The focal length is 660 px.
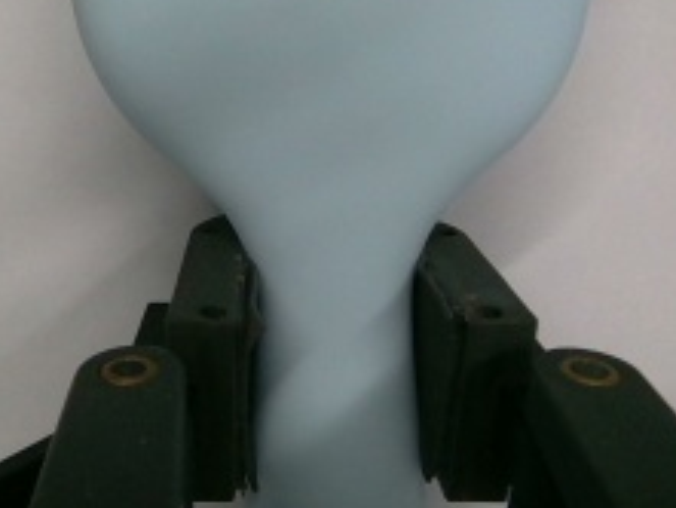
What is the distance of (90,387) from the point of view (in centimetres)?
6.7

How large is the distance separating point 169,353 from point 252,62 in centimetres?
3.5

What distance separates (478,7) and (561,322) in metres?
0.058

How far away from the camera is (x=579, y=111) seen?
0.126 meters

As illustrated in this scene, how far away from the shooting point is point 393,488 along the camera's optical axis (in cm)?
8.3

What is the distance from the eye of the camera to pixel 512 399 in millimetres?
78

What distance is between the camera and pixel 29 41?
0.118 meters

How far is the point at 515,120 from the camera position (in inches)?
3.31

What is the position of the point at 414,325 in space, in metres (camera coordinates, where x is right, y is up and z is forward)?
(0.010, -0.009, 0.088)

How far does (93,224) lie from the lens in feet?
0.361

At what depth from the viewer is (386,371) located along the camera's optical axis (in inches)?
3.33

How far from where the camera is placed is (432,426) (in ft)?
0.269

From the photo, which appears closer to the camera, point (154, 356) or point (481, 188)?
point (154, 356)

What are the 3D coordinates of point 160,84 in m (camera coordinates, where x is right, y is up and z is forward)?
(-0.021, 0.020, 0.076)

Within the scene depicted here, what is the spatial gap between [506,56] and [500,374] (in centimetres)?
3.8

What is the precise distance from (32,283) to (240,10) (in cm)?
6.0

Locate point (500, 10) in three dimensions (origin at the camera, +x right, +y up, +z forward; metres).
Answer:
(0.019, 0.029, 0.080)

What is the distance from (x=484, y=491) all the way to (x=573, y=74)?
81mm

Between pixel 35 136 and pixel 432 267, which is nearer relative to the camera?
pixel 432 267

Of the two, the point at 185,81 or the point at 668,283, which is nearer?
the point at 185,81
